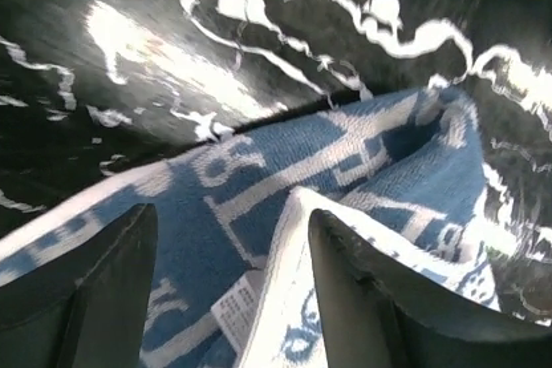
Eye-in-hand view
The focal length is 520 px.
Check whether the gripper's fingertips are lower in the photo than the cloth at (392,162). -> yes
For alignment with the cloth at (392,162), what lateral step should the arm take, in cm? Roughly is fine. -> 6 centimeters to the right
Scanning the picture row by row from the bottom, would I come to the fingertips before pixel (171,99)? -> yes
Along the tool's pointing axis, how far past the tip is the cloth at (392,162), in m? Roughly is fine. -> 0.05 meters
